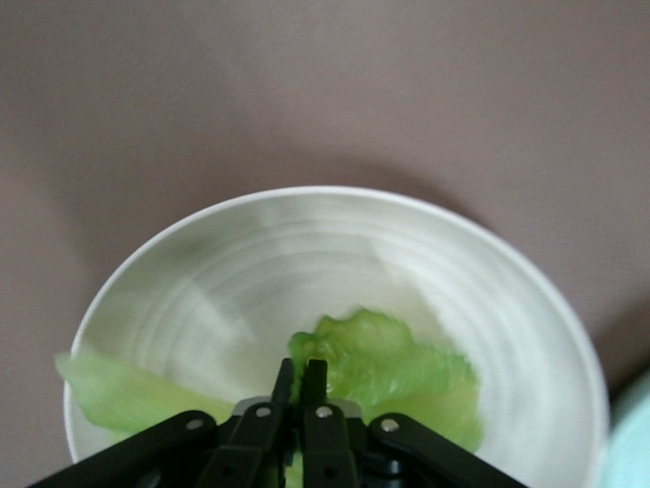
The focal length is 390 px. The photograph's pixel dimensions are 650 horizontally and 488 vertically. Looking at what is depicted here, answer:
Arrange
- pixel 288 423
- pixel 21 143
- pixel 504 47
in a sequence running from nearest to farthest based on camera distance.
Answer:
pixel 288 423 < pixel 504 47 < pixel 21 143

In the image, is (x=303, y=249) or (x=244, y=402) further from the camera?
(x=303, y=249)

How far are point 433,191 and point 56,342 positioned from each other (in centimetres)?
19.4

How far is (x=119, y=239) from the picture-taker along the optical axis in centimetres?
17.7

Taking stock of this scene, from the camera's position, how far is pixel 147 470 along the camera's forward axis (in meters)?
0.09

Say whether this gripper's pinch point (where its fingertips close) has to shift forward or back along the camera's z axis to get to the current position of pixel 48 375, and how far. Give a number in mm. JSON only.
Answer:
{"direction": "forward", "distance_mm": 35}

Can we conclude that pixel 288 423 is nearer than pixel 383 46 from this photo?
Yes

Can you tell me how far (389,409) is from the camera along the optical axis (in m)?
0.16

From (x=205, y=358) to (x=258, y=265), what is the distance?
53mm

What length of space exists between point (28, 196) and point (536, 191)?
0.22 m

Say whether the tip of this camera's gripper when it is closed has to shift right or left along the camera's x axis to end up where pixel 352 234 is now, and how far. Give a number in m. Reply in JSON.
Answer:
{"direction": "right", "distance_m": 0.020}

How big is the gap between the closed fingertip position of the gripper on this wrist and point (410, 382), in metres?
0.05

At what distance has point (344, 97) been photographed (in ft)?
0.51

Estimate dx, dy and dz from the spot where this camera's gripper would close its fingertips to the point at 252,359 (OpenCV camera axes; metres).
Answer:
(-0.024, -0.011, 0.016)

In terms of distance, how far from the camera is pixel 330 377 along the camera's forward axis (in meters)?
0.16

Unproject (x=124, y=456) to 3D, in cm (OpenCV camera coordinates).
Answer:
(-5.0, 5.1, 9.6)

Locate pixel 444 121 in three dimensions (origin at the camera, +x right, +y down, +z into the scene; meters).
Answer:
(0.046, -0.050, 0.156)

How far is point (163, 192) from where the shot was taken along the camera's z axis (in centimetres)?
17.0

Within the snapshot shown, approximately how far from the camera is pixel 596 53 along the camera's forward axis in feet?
0.48

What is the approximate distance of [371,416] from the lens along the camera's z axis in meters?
0.16

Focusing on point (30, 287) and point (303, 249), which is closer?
point (303, 249)

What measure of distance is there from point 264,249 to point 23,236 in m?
0.12

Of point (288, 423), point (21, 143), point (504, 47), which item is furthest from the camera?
point (21, 143)

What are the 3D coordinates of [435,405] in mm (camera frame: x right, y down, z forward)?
(45, 66, 166)

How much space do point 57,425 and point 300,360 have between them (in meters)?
0.15

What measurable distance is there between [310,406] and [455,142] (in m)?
0.11

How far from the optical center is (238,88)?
0.16 meters
